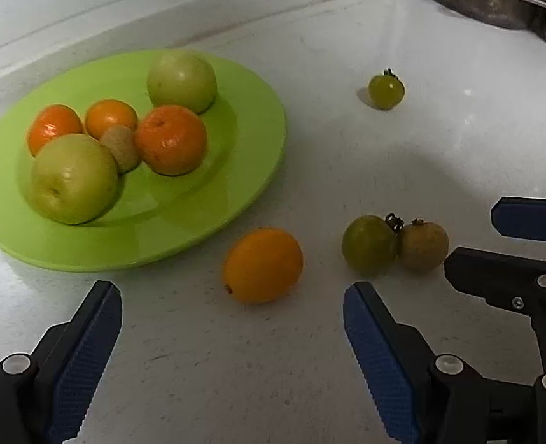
**Please determine how far apart the green plate seen at x=237, y=161 and the yellow-brown fruit seen at x=422, y=244 are.**
4.5 in.

**From the camera's point of view, is the green tomato seen at x=369, y=246 more than 4 in away? Reply YES or NO.**
YES.

**Say how far the green tomato seen at x=369, y=246 is from the surface at x=270, y=297.**
2.1 in.

**Which one is closer to the lens, the surface at x=270, y=297 or the green plate seen at x=237, y=161, in this image?**
The surface at x=270, y=297.

**camera to the surface at x=272, y=290 distance pls**
6.7 in.

**Given the surface at x=121, y=251 and the surface at x=382, y=141, return the one closer to the camera.**
The surface at x=121, y=251.

